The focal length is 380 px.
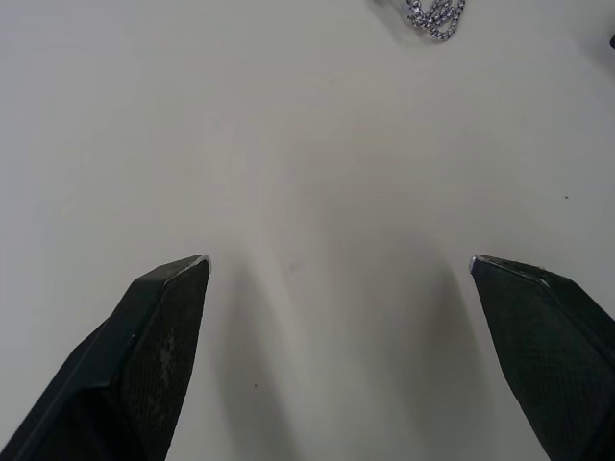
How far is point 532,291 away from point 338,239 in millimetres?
63

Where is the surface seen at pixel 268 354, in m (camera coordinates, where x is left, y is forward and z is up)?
(0.012, 0.121, -0.040)

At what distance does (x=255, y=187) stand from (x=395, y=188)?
0.049m

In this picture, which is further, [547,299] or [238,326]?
[238,326]

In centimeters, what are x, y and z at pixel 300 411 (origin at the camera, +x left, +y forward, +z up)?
(0.2, 11.4, -5.5)

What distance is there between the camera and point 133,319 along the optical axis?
6.3 cm

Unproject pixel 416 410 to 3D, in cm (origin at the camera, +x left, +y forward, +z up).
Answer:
(-3.1, 10.6, -5.1)

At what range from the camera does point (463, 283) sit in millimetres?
114

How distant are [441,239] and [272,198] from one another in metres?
0.059

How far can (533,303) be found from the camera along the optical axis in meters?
0.073

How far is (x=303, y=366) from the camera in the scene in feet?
0.385

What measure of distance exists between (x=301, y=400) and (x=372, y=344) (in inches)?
1.08

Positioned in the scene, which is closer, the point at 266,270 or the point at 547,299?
the point at 547,299

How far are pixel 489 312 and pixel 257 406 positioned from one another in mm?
73

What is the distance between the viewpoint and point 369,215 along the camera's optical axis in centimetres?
12.7

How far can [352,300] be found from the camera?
0.120 m

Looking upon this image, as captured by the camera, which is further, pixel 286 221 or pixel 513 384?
pixel 286 221

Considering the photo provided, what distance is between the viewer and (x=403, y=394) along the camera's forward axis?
0.108m

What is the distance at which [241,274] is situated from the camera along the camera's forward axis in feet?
0.426

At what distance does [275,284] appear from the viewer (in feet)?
0.416

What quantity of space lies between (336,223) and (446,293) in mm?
41
